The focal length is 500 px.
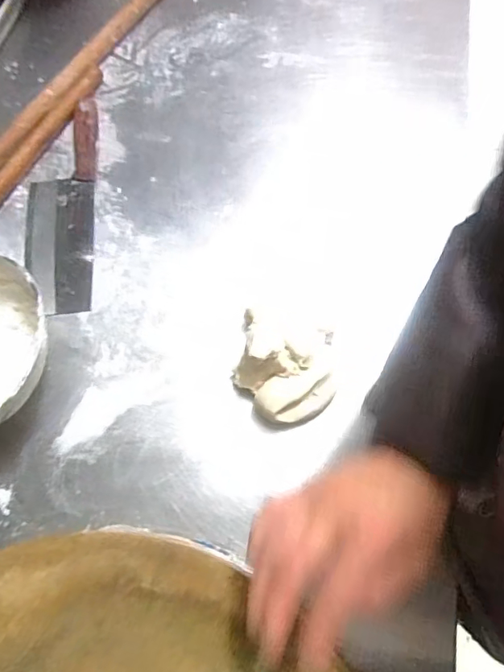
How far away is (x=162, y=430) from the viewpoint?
52.6cm

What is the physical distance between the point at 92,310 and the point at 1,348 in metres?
0.105

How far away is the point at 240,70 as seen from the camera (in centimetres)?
70.5

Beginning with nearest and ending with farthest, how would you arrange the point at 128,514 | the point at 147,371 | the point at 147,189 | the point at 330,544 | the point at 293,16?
1. the point at 330,544
2. the point at 128,514
3. the point at 147,371
4. the point at 147,189
5. the point at 293,16

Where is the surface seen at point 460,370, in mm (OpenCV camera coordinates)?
(139, 23, 331)

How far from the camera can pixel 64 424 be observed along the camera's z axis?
529 mm

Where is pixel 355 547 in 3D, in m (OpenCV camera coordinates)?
(0.062, 0.128, 0.300)

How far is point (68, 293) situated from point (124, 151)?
0.216 m

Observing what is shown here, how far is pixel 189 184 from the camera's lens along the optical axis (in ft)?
2.091

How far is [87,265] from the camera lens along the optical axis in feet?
1.953

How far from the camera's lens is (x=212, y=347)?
55.9 centimetres

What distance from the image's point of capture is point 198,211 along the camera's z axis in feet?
2.050

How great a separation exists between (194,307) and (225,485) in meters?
0.205

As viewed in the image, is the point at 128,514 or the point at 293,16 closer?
the point at 128,514

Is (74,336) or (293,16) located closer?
(74,336)

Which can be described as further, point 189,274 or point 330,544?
point 189,274

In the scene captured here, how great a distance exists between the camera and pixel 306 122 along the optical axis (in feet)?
2.229

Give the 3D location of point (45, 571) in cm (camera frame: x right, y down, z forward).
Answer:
(-15.7, 17.9, 37.7)

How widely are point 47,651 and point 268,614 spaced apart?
0.180 metres

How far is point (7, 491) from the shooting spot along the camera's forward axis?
504mm

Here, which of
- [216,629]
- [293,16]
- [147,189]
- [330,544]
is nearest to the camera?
[330,544]

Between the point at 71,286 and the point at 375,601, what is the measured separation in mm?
463

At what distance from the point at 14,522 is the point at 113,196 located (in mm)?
393
